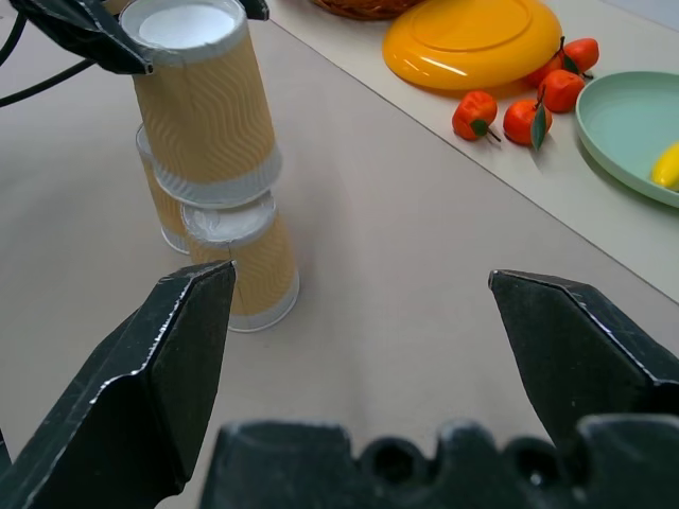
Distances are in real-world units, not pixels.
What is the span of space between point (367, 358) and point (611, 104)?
0.37 metres

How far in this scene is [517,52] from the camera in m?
0.41

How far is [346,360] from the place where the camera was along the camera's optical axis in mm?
262

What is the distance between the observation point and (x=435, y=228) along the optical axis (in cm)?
33.1

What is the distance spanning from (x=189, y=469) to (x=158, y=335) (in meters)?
0.02

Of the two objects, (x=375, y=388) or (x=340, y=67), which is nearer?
(x=375, y=388)

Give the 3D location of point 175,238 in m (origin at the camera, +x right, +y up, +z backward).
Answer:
(-0.116, 0.010, -0.307)

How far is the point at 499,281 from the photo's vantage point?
98mm

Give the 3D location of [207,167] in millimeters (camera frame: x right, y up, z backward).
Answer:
(-62, 41, -203)

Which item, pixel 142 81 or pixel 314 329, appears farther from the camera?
pixel 314 329

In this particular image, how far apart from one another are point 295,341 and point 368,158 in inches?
7.48

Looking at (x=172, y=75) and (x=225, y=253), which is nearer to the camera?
(x=172, y=75)

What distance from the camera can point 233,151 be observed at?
0.20 metres

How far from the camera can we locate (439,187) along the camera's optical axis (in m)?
0.36

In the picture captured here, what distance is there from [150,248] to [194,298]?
0.27 metres

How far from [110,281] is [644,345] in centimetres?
30.8

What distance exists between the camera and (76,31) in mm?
155

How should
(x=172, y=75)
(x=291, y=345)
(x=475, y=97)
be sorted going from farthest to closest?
(x=475, y=97), (x=291, y=345), (x=172, y=75)

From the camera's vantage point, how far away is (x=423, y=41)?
17.51 inches

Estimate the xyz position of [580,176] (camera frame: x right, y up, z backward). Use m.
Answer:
(0.218, 0.066, -0.366)

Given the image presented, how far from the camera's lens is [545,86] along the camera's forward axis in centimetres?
41.2

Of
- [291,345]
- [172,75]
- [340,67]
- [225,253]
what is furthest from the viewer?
[340,67]

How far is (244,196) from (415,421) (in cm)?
15.9
